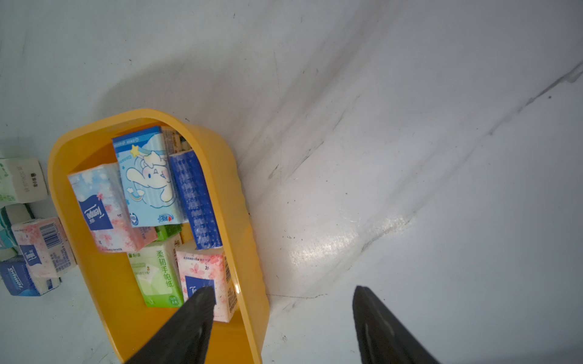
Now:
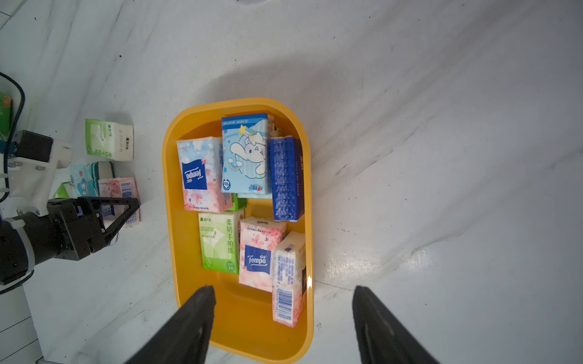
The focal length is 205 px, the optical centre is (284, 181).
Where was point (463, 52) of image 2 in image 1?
[381, 12]
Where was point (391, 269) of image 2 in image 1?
[344, 270]
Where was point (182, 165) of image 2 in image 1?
[80, 203]
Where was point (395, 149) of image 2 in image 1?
[326, 140]
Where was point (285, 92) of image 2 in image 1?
[194, 91]
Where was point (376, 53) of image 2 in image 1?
[285, 27]
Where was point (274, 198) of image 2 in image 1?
[191, 225]
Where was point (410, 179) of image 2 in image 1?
[348, 170]
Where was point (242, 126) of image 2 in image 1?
[134, 147]
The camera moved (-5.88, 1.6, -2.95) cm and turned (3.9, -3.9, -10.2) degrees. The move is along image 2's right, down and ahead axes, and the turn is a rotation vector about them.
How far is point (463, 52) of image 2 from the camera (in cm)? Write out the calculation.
Same point in image 1: (381, 12)
Lens distortion: small, but non-square pixels can throw off triangulation
Estimated depth ≈ 17.8 cm
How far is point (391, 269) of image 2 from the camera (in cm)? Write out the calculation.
Same point in image 1: (344, 270)
Lens distortion: small, but non-square pixels can throw off triangulation
Estimated depth ≈ 21.7 cm
